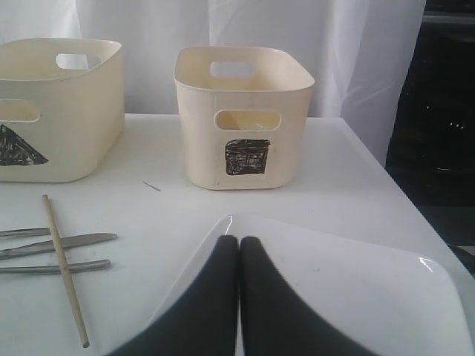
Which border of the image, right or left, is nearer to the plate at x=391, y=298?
right
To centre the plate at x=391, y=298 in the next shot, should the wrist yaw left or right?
right
